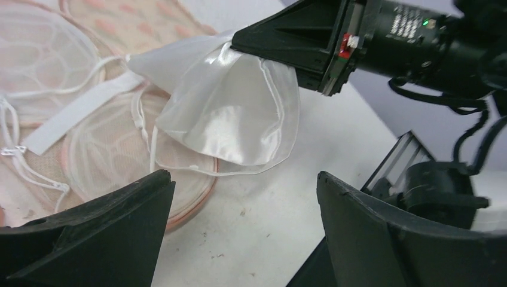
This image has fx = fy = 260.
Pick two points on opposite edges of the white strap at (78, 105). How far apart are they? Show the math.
True size ≈ 2.3 cm
Edge pixels: (74, 100), (86, 116)
Size in pixels = √((86 - 74)² + (116 - 100)²) = 20 px
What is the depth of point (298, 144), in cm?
42.4
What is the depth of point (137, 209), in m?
0.10
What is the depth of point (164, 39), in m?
0.39
